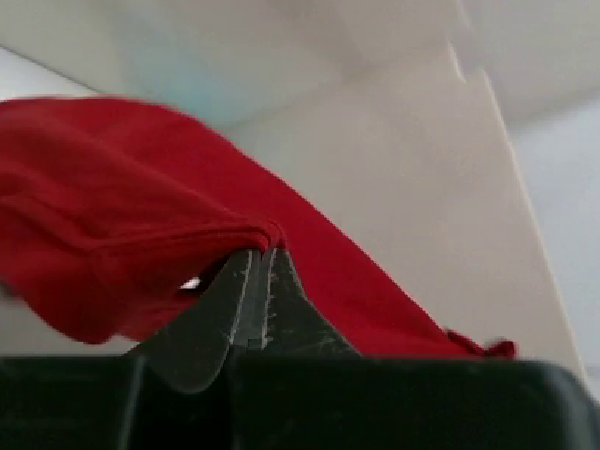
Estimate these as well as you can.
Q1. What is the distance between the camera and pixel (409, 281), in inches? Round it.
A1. 38 inches

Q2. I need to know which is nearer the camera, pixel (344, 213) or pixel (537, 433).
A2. pixel (537, 433)

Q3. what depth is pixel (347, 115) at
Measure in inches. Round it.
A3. 41 inches

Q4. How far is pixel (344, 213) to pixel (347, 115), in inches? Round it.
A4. 7 inches

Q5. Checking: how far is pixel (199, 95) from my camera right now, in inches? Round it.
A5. 39 inches

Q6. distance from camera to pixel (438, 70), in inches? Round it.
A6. 38 inches

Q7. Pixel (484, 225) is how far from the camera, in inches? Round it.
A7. 36 inches

